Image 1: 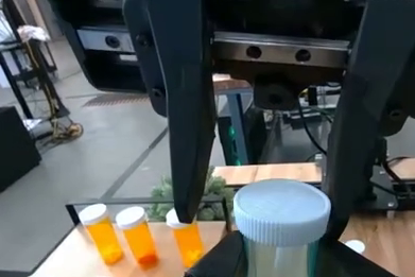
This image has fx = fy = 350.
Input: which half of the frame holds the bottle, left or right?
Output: Left.
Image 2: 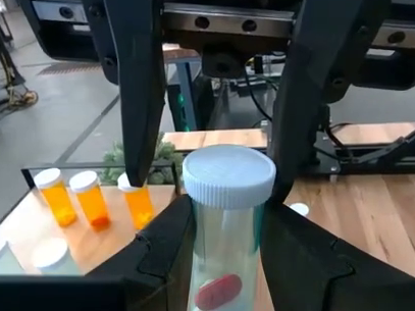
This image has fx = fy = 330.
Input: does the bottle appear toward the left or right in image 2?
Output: Left.
